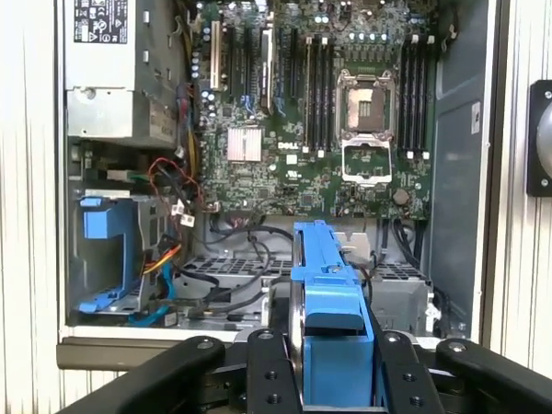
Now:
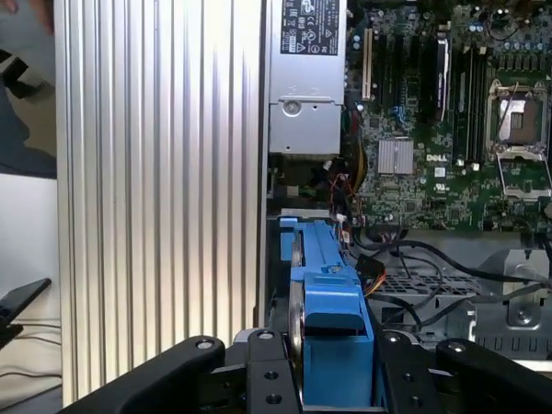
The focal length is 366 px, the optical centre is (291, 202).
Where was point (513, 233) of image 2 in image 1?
[366, 219]
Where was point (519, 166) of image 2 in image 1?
[369, 154]
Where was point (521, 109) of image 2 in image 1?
[368, 98]
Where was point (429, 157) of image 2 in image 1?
[280, 145]
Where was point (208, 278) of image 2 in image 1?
hidden
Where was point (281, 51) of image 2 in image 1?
[75, 41]
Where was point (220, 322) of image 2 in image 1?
hidden
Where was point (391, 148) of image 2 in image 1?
[240, 136]
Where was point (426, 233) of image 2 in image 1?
[283, 219]
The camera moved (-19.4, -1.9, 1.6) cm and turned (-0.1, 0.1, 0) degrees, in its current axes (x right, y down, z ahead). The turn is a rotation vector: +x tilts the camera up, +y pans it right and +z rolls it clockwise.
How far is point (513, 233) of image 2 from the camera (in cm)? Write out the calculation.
Same point in image 1: (366, 219)
Lens distortion: small
With the camera's turn undone = (366, 219) rotated by (0.1, -0.1, 0) degrees = (365, 218)
Disparity in x = 365 - 513 = -148 px
Pixels from centre = 365 - 291 = 74 px
Depth = (focal length * move right - pixels from centre * move ahead) / disparity = (366 * (-19.4) - 74 * 1.6) / (-148) = (-7100.4 - 118.4) / (-148) = -7218.8 / (-148) = 48.8 cm
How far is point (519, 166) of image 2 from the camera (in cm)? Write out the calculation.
Same point in image 1: (369, 154)
Lens distortion: small
With the camera's turn undone = (369, 154) rotated by (0.1, -0.1, 0) degrees = (368, 153)
Disparity in x = 368 - 519 = -151 px
Pixels from centre = 368 - 291 = 77 px
Depth = (focal length * move right - pixels from centre * move ahead) / disparity = (366 * (-19.4) - 77 * 1.6) / (-151) = (-7100.4 - 123.2) / (-151) = -7223.6 / (-151) = 47.8 cm
